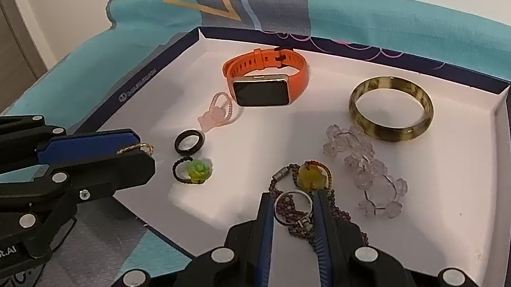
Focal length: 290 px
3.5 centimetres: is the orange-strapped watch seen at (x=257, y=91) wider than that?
Yes.
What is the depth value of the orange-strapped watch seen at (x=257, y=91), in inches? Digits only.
8.2
